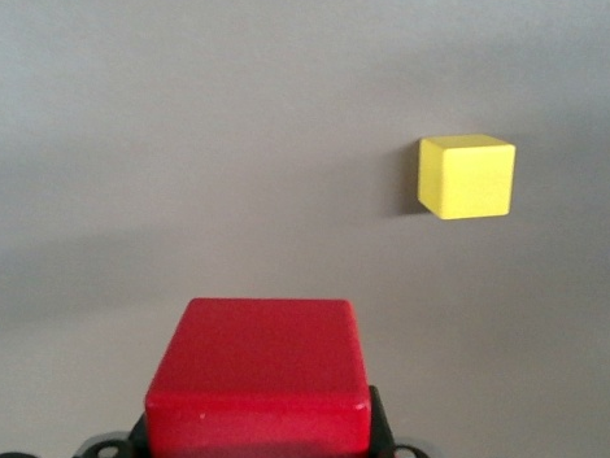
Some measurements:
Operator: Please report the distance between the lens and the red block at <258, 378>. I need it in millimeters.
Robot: The camera is 117 mm from the red block at <258, 378>.
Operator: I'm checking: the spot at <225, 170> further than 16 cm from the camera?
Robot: yes
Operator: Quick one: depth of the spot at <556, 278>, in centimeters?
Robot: Approximately 43.5 cm.
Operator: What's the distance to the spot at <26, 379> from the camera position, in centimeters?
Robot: Roughly 41.3 cm.
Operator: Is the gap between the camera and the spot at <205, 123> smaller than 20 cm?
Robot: no
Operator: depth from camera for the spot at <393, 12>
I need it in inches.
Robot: 13.8 in.
